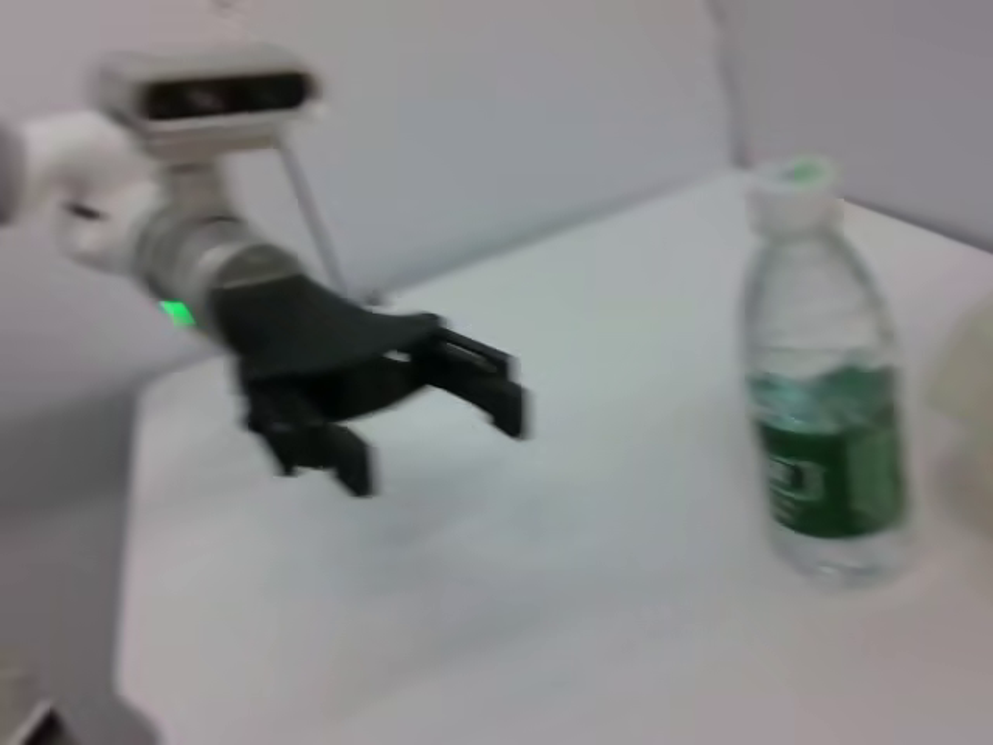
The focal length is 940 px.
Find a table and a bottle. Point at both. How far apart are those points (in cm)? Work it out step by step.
Table: at (588, 620), depth ≈ 43.1 cm
Bottle: at (813, 405), depth ≈ 37.5 cm
Offset across the image ≈ 13.1 cm
Depth offset = 43.1 - 37.5 = 5.6 cm
Straight-line distance = sqrt(offset across the image^2 + depth offset^2) = sqrt(13.1^2 + 5.6^2) = 14.2 cm
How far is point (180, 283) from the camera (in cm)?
43.6
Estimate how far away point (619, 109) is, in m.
0.864
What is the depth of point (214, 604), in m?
0.513
